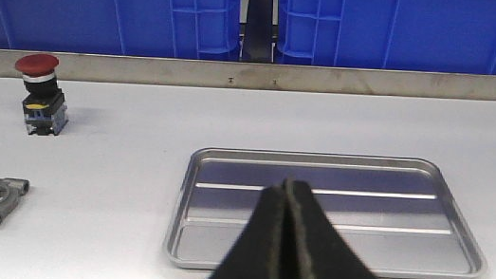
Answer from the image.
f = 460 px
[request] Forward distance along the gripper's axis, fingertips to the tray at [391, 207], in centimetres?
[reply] 23.2 centimetres
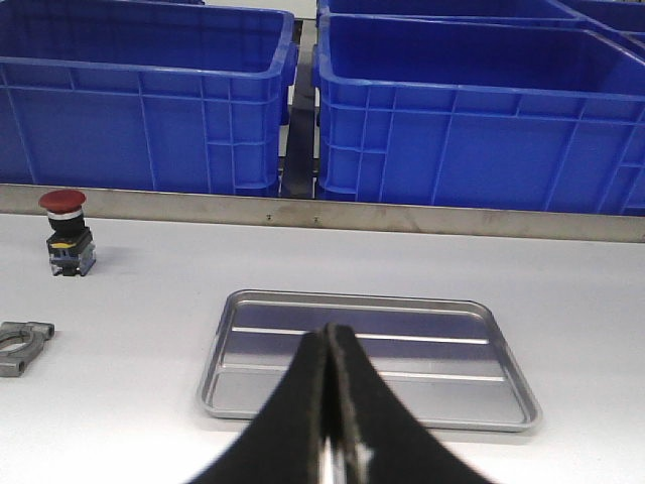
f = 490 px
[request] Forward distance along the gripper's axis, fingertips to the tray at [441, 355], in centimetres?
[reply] 22.8 centimetres
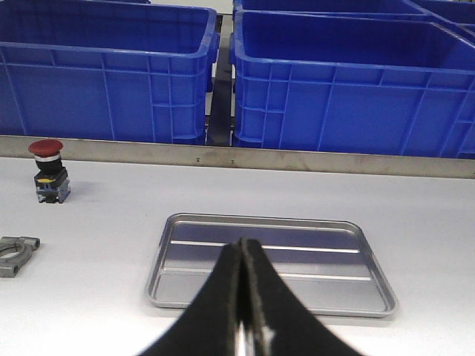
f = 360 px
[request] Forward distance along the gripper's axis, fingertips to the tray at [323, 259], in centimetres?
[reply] 23.1 centimetres
